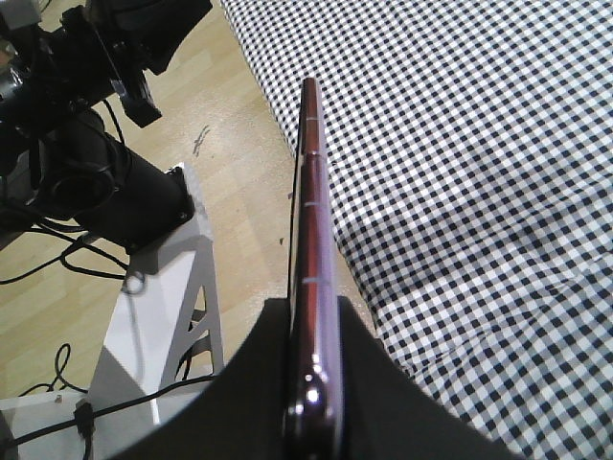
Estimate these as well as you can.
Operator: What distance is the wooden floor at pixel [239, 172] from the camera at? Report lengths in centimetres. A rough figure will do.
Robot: 160 centimetres
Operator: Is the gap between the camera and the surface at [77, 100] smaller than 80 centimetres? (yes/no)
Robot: Yes
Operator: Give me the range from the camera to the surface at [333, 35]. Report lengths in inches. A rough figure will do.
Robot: 38 inches
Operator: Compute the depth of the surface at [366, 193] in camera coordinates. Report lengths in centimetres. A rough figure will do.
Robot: 77 centimetres
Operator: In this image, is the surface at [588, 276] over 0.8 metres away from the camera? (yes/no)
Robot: No
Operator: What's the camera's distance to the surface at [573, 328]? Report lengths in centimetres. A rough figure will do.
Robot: 52 centimetres
